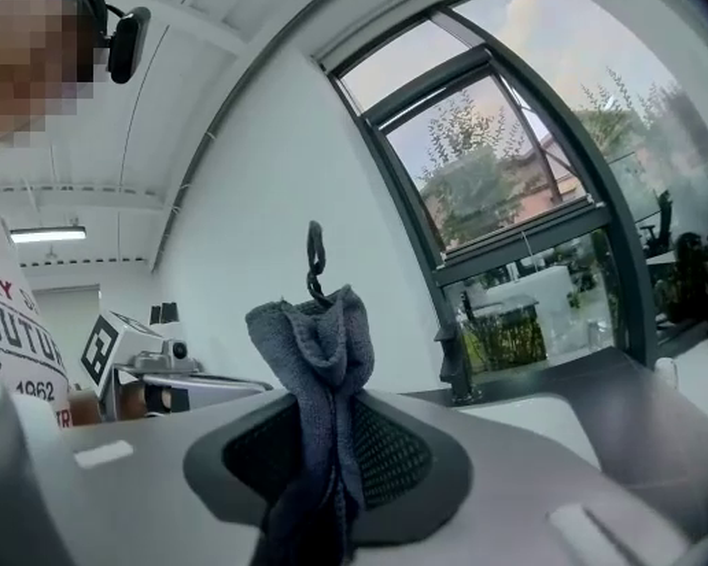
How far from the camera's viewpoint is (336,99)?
82.8 cm

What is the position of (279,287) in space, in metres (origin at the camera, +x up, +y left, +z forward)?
(-0.021, 0.393, 1.046)

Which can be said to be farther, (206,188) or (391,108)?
(206,188)

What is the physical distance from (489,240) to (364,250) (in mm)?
479

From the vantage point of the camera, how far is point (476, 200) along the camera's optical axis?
796 millimetres

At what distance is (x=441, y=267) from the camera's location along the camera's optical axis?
814 mm

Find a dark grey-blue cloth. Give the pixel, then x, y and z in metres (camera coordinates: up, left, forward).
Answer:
(309, 339), at (-0.027, 0.021, 0.095)

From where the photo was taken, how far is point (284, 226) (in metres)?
1.006

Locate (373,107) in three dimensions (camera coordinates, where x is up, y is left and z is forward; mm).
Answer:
(925, -126, 915)

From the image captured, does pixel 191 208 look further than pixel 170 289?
No

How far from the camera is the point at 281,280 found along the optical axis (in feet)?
3.392

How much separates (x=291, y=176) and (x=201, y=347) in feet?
6.316

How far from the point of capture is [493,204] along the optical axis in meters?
0.764

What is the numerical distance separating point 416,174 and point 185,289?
2.452 meters

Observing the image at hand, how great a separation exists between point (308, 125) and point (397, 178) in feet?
1.786

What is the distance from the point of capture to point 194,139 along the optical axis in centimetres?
124.3

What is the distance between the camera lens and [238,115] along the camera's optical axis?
3.871 feet

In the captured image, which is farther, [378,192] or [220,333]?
[220,333]
